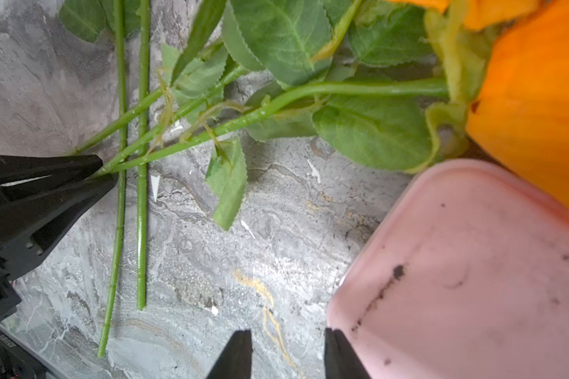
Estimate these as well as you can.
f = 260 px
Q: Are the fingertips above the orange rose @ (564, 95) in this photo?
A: No
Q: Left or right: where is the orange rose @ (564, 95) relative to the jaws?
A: Right
